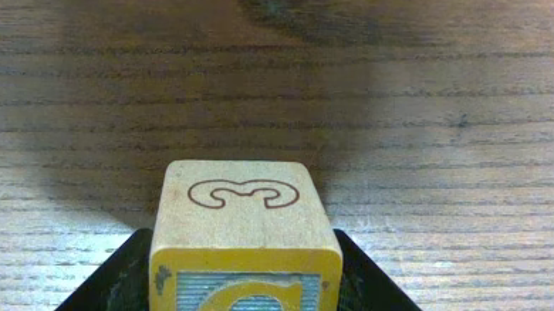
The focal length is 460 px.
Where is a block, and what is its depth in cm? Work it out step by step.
Pixel: (246, 253)
Edges: (151, 254), (341, 254)
Span in pixels = 341 - 151 = 190 px
Physical span ≈ 2.9 cm
Distance = focal length · physical span / span in pixels = 460 · 2.9 / 190 = 7.0 cm
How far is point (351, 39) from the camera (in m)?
0.092
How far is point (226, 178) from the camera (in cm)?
9.0
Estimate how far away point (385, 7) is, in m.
0.090
